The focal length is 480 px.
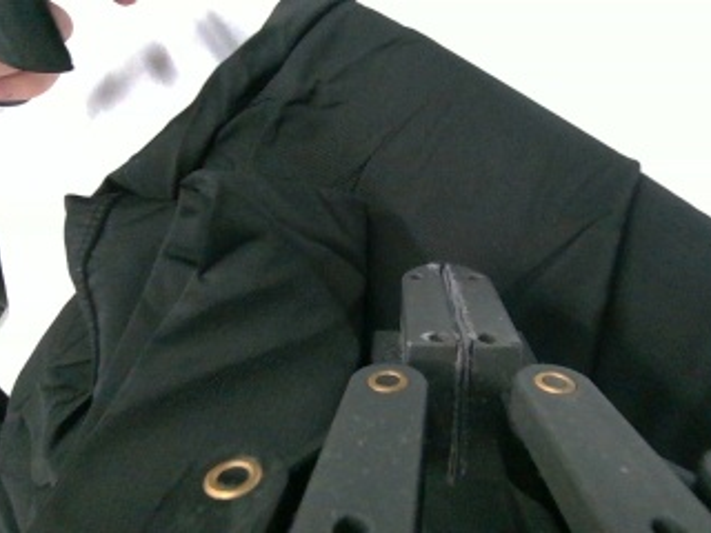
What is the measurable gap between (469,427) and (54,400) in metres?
0.162

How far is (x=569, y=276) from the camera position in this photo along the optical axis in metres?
0.107

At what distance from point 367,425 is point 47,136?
0.918 ft

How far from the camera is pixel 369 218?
15.6cm

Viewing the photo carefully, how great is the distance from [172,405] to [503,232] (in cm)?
9.5

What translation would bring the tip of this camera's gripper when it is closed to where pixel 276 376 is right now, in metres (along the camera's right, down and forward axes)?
(-0.038, 0.022, 0.015)

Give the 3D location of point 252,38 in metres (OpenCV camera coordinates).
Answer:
(-0.041, -0.092, 0.198)

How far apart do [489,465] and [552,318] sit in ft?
0.121

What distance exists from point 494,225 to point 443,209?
0.059 feet

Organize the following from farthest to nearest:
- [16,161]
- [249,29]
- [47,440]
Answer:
[16,161] → [249,29] → [47,440]

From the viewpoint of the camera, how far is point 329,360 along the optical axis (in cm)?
12.7

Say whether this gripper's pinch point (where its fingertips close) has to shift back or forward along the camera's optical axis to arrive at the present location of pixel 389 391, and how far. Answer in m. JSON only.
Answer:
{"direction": "back", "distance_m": 0.043}

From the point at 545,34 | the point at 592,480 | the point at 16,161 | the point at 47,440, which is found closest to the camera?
the point at 592,480

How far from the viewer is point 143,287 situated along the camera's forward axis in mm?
176

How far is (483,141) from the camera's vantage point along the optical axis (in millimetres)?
145

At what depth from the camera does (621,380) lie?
0.105m

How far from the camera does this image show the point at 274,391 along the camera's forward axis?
123mm

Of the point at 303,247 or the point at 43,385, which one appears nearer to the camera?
the point at 303,247

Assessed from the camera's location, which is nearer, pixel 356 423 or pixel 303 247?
pixel 356 423

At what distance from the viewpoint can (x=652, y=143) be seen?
0.121 metres

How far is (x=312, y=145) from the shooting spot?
0.573 feet

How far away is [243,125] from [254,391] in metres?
0.110

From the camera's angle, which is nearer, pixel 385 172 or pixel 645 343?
pixel 645 343

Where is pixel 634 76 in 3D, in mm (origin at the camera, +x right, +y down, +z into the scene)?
(78, -53, 129)

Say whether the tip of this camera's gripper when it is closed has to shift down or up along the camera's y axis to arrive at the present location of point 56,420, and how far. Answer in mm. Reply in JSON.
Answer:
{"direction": "down", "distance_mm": 48}

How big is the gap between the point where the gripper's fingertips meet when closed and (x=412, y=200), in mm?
42

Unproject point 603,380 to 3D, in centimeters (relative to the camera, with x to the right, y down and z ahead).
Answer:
(5.5, 2.6, 10.3)
